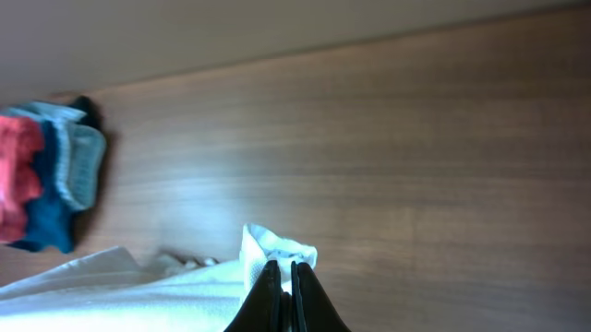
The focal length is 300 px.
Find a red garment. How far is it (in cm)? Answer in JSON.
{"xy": [21, 135], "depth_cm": 54.6}
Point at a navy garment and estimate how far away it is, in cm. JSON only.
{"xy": [50, 212], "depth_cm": 56.9}
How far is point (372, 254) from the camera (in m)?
0.44
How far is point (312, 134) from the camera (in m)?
0.51
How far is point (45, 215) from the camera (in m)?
0.57
